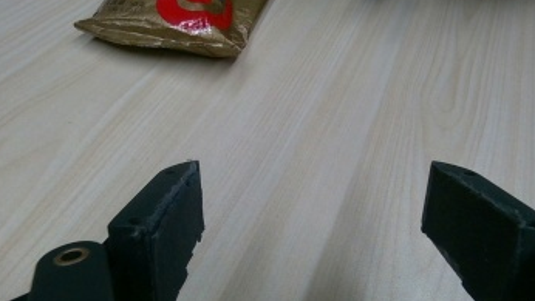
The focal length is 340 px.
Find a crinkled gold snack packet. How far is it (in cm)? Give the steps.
Pixel: (192, 14)
Edges: (92, 16), (257, 16)
Size in the image = 257 - 92 = 165 px
Actual size ~ 9.7 cm
Depth = focal length * actual size / size in the image = 340 * 9.7 / 165 = 20.0 cm
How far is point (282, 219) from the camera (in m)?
0.142
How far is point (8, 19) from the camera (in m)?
0.202
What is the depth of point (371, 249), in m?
0.138
